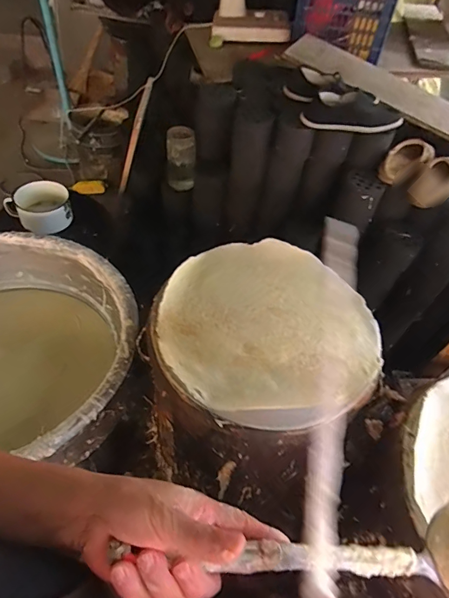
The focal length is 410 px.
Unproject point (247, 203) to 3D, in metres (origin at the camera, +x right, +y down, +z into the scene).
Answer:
(0.068, -0.284, 1.209)

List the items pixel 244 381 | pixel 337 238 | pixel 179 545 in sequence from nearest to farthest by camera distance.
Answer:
pixel 179 545 → pixel 337 238 → pixel 244 381

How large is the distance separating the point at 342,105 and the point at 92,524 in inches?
40.80

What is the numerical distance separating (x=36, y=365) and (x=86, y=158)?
1.393m

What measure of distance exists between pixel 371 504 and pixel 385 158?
82.7cm

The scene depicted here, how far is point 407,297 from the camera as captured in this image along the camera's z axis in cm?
113.4

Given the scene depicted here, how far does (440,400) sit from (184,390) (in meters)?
0.375

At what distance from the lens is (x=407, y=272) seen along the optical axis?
42.41 inches

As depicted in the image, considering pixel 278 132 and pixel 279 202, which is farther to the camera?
pixel 279 202

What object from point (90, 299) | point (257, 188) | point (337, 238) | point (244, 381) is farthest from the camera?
point (257, 188)

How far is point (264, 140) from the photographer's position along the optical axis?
1059 millimetres

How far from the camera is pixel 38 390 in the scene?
0.961 meters

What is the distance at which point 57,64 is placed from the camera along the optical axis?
2193 mm

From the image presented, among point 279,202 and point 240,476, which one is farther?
point 279,202

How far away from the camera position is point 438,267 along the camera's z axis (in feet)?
3.466

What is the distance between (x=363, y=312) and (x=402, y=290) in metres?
0.479

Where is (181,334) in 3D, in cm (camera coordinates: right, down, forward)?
(-6.8, 5.7, 64.5)

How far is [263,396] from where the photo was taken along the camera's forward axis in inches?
23.20

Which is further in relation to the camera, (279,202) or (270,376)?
(279,202)

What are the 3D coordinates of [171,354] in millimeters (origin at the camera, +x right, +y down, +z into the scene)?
(-82, 85, 621)

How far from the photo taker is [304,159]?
1.090m

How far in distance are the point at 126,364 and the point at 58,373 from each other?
12.55 inches

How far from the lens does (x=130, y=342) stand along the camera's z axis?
2.619ft
